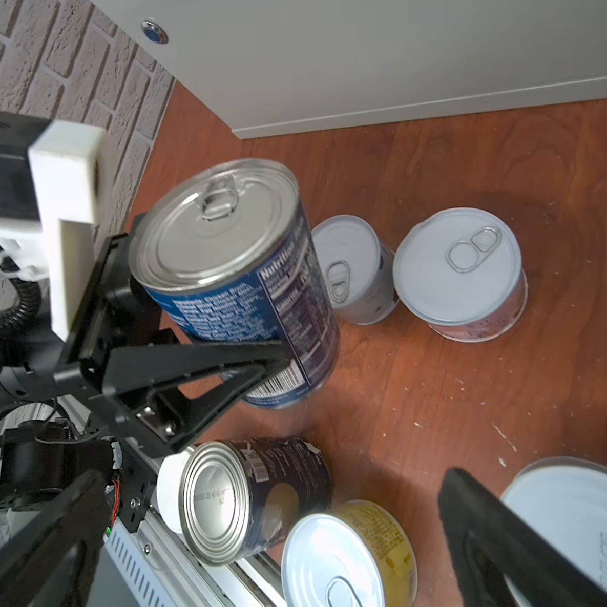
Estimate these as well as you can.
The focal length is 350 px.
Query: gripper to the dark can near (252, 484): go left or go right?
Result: left
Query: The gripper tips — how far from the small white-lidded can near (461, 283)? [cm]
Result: 18.3
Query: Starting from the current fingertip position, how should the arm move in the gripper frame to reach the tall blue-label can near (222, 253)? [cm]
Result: 1.9 left, then 3.5 up, then 7.7 forward
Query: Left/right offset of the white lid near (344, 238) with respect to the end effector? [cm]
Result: 6.3 right
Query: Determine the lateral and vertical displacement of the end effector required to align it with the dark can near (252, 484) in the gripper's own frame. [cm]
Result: 1.1 left, then 12.2 down
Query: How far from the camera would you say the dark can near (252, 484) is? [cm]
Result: 22.9
